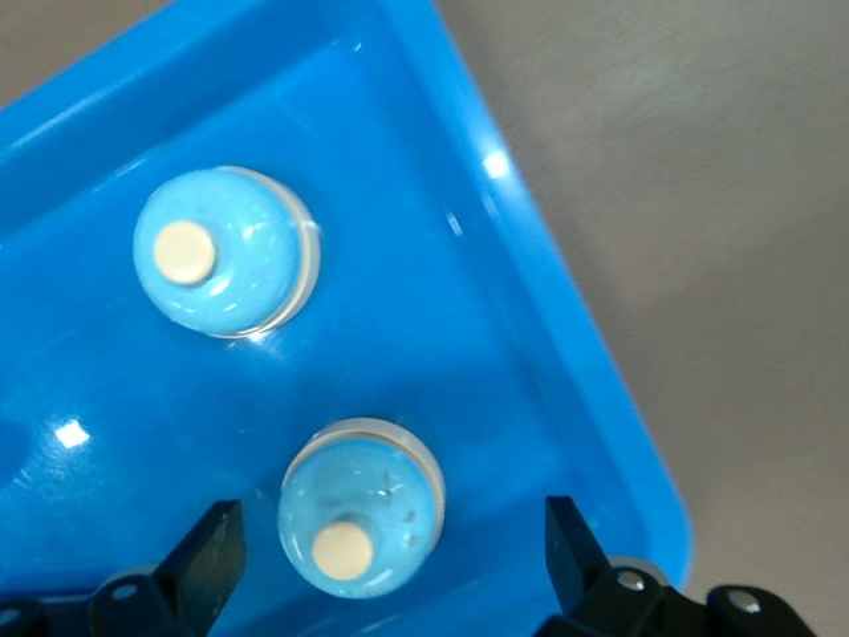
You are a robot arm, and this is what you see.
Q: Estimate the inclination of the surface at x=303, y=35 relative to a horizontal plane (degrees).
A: around 70°
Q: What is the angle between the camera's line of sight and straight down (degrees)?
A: around 7°
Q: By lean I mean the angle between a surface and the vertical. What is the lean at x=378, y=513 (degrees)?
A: around 63°
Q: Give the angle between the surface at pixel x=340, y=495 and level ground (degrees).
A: around 29°
